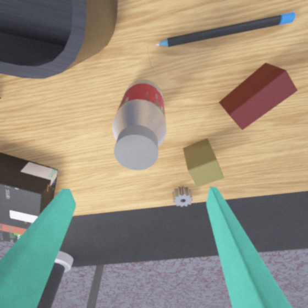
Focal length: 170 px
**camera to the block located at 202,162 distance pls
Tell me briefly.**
Somewhere near 201 millimeters.

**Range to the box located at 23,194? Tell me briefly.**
226 millimeters.

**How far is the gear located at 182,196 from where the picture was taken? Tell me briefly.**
Around 276 millimeters.

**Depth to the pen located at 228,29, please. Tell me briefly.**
I'd estimate 155 millimeters.

